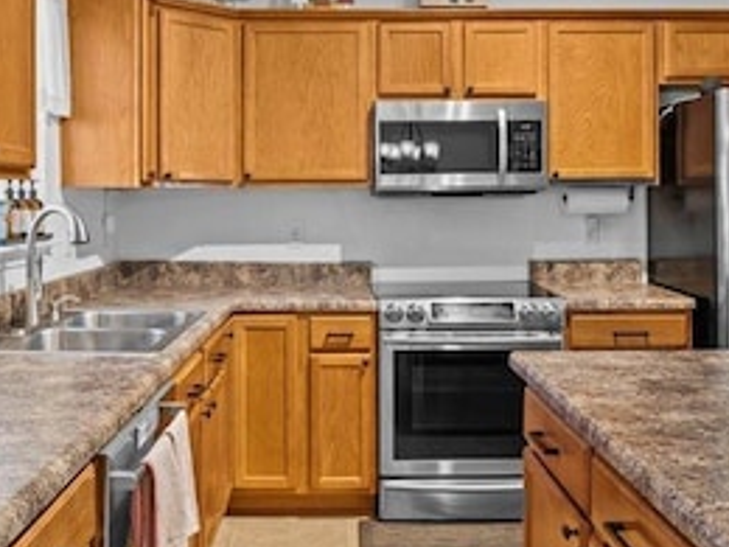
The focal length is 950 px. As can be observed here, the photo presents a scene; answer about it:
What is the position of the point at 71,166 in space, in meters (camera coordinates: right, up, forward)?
(-1.11, 0.41, 3.57)

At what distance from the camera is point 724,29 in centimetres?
413

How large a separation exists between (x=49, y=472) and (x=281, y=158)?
2846 mm

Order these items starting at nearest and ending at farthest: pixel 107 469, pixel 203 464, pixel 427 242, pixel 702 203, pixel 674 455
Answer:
pixel 674 455, pixel 107 469, pixel 203 464, pixel 702 203, pixel 427 242

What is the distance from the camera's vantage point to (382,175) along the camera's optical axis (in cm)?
407

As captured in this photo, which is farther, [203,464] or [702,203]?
[702,203]

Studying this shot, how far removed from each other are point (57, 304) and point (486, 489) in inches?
71.5

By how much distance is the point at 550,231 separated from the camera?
4554mm

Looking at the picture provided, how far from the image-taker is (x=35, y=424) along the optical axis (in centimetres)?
171

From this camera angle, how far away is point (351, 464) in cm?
393

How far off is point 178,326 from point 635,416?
5.89ft

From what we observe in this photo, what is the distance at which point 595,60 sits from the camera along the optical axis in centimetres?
412

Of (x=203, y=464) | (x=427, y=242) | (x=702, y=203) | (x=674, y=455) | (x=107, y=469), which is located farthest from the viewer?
(x=427, y=242)

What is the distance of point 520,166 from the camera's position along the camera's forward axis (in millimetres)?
4068

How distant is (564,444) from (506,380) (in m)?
1.94

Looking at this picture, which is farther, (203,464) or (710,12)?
(710,12)

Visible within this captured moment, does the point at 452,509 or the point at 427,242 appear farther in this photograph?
the point at 427,242

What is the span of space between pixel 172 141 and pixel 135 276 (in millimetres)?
846

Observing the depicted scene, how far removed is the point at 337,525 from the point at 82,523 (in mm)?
2332

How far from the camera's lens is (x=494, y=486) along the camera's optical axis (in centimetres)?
387

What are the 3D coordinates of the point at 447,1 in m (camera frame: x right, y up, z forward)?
(0.37, 1.22, 4.17)

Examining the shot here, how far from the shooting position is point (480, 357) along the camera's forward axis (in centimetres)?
385

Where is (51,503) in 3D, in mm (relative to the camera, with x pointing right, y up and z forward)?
(-472, -343, 1463)
